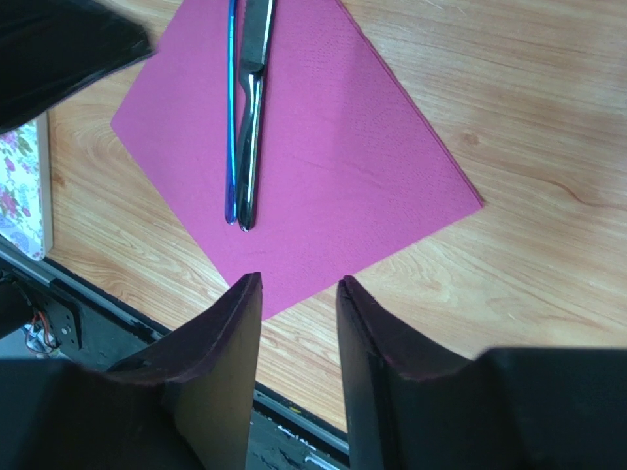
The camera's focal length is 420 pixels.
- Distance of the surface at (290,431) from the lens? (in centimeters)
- Around 38.8 centimeters
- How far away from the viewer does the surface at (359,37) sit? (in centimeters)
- Around 21.6 centimeters
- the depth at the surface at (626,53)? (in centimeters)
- Around 17.2 centimeters
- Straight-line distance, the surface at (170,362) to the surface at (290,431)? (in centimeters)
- Around 35.5 centimeters
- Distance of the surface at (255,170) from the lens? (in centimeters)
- Around 27.7 centimeters
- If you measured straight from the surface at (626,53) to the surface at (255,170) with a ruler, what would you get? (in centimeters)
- Around 19.7 centimeters
